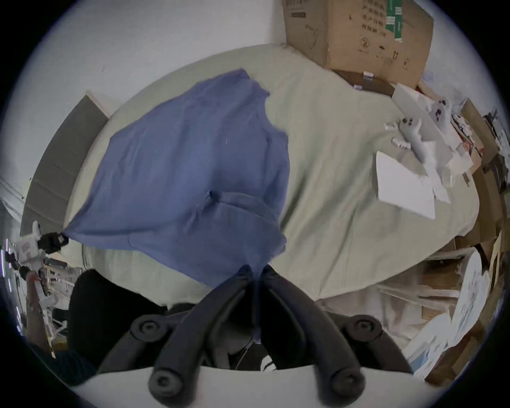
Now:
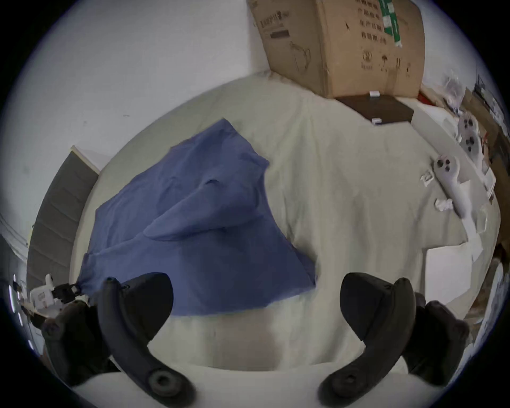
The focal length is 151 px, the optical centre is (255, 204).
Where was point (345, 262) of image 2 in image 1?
[309, 139]
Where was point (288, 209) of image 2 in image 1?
[276, 112]
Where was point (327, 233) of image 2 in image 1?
[299, 125]
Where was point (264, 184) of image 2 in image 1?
[263, 101]
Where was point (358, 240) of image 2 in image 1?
[320, 132]
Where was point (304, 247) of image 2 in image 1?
[282, 129]
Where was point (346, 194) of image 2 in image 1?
[316, 112]
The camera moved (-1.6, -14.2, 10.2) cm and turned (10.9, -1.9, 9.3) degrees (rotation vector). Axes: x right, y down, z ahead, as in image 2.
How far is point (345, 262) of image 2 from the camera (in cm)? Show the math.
In image 1: (309, 139)
Lens distortion: too large to triangulate
Depth: about 14.1 cm
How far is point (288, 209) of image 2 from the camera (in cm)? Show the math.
In image 1: (276, 112)
Lens distortion: too large to triangulate
Depth: about 19.3 cm
